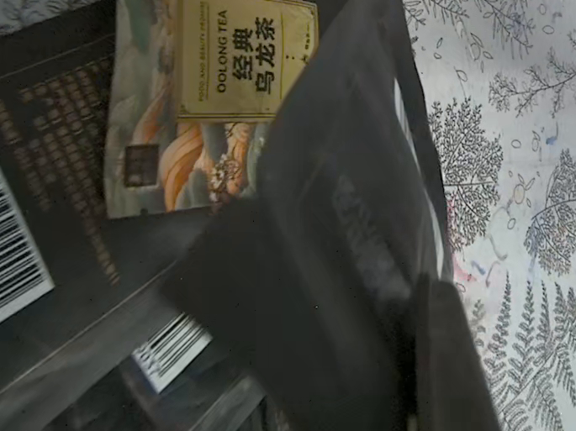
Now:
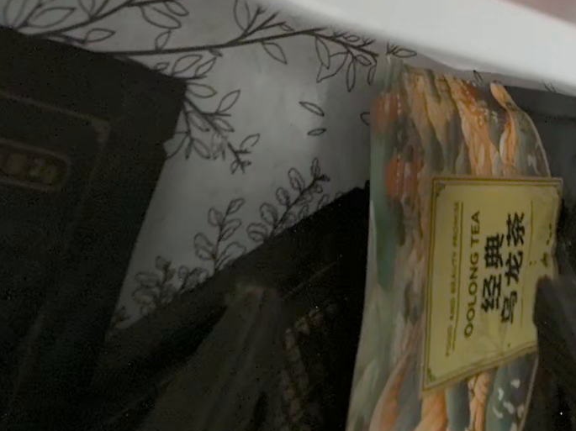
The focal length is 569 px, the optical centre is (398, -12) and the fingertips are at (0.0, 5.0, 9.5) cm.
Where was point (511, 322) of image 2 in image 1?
[268, 93]
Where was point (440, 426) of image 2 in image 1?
[196, 145]
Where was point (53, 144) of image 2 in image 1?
out of view
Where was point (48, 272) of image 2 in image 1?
out of view
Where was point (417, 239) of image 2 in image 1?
[166, 21]
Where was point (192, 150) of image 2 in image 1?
out of view
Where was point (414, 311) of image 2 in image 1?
[167, 67]
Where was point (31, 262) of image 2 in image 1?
out of view
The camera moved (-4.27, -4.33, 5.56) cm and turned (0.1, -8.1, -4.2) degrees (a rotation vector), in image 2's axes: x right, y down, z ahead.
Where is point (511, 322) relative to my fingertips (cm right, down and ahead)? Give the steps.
In image 1: (268, 93)
Lens distortion: small
Corrected for the turn = (268, 93) rotated by (-0.1, 8.1, 4.2) degrees = (343, 85)
Disparity in y = 85 − 322 = -237 px
Pixels from centre = 85 − (-12) = 97 px
Depth = (focal length × move down − pixels from centre × move ahead) / disparity = (569 × (-4.33) − 97 × 5.56) / (-237) = (-2463.77 − 539.32) / (-237) = -3003.09 / (-237) = 12.7 cm
Right of the camera ≈ 2.5 cm
Down from the camera ≈ 7.0 cm
Offset = (right, down, depth) − fingertips = (2.5, 7.0, 12.7) − (0.0, 5.0, 9.5) = (2.5, 2.0, 3.2) cm
Would the fingertips close on that exact spot? no
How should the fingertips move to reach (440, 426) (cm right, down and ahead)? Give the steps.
In image 1: (196, 145)
Lens distortion: small
Corrected for the turn = (196, 145) rotated by (-0.1, 8.1, 4.2) degrees = (272, 128)
Disparity in y = 128 − 426 = -298 px
Pixels from centre = 128 − (-12) = 140 px
Depth = (focal length × move down − pixels from centre × move ahead) / disparity = (569 × (-4.33) − 140 × 5.56) / (-298) = (-2463.77 − 778.4) / (-298) = -3242.17 / (-298) = 10.9 cm
Right of the camera ≈ 0.8 cm
Down from the camera ≈ 7.9 cm
Offset = (right, down, depth) − fingertips = (0.8, 7.9, 10.9) − (0.0, 5.0, 9.5) = (0.8, 2.9, 1.4) cm
Would the fingertips close on that exact spot? no
